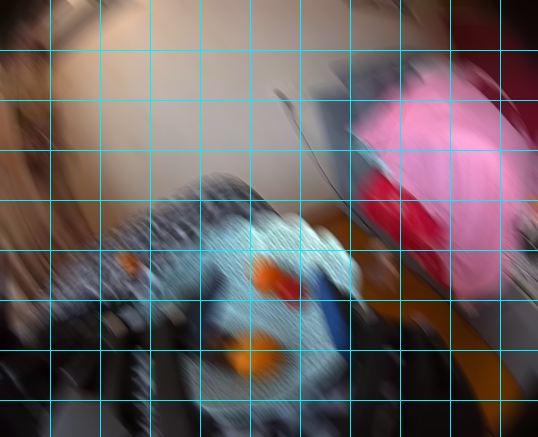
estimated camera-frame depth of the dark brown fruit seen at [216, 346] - 160 millimeters
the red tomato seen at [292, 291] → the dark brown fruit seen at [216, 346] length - 90 millimeters
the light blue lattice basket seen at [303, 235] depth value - 227 millimeters
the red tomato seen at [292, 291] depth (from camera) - 193 millimeters
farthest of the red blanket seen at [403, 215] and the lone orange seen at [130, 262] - the red blanket
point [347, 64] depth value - 1053 millimeters
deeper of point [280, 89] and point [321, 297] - point [280, 89]
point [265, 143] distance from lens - 1163 millimeters
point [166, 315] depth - 74 millimeters
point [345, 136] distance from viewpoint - 1092 millimeters
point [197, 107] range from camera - 982 millimeters
